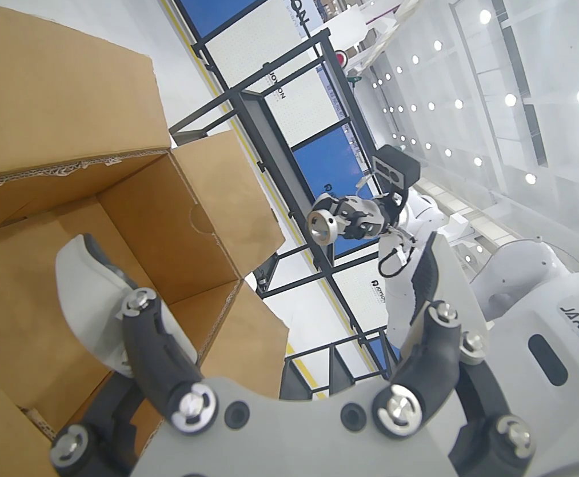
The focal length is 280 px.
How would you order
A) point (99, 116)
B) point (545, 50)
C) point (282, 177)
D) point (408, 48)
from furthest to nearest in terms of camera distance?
point (408, 48), point (545, 50), point (282, 177), point (99, 116)

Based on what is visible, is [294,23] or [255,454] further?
[294,23]

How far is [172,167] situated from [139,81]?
0.382 feet

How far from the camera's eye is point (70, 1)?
4.442 ft

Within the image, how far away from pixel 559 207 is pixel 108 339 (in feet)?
20.910

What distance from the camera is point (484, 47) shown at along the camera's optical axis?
408.4 centimetres

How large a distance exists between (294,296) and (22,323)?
2.458 metres

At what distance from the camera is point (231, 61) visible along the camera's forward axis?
2.688 meters

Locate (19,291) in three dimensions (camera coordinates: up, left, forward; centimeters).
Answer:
(-5.8, 29.4, 28.9)

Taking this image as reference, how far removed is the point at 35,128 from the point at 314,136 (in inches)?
114.72

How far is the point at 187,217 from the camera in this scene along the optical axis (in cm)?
42.1

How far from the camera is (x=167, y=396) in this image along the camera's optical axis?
67 millimetres

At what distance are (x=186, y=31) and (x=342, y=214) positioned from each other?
10.458 ft

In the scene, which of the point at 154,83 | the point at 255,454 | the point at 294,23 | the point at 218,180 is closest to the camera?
the point at 255,454

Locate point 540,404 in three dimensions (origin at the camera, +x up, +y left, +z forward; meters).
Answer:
(-0.185, -0.278, 0.283)

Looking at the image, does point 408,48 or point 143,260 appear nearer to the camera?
point 143,260

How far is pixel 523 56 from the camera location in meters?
3.702

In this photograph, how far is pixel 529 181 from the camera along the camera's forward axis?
462.7 cm

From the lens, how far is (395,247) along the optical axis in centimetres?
48.2

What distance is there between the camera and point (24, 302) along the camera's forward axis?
0.290 meters

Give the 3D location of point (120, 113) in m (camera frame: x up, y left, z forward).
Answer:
(0.134, 0.183, 0.285)

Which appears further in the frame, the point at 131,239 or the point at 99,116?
the point at 131,239

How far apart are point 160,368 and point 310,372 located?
236.6 cm
